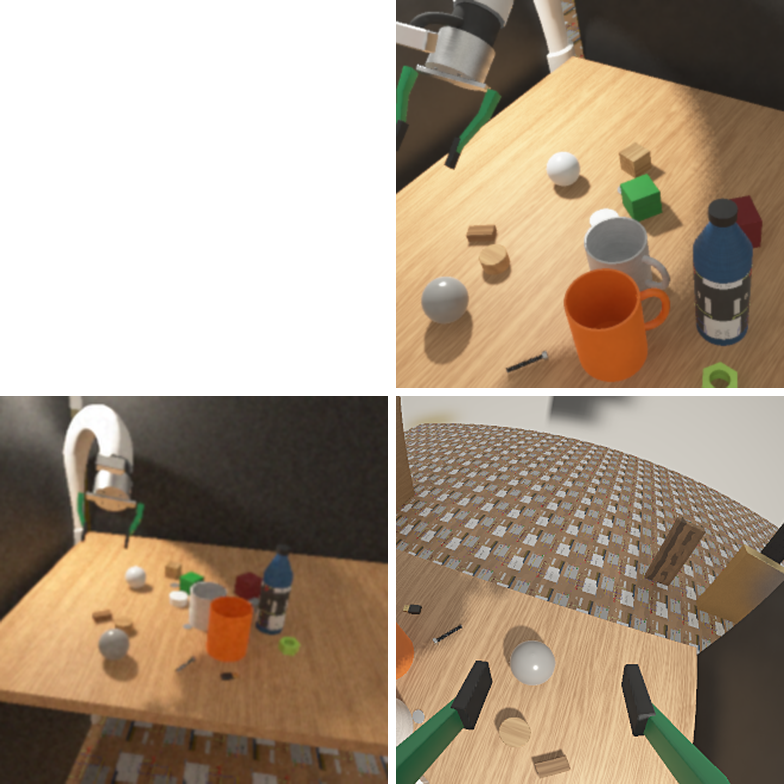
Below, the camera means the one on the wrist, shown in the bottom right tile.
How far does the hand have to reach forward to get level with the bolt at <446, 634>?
19.1 centimetres
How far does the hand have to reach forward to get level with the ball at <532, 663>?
13.6 centimetres
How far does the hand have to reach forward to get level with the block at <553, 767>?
5.3 centimetres
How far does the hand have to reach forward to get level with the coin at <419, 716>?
7.7 centimetres
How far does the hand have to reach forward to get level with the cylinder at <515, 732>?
8.2 centimetres
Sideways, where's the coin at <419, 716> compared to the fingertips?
Left 21.3 centimetres
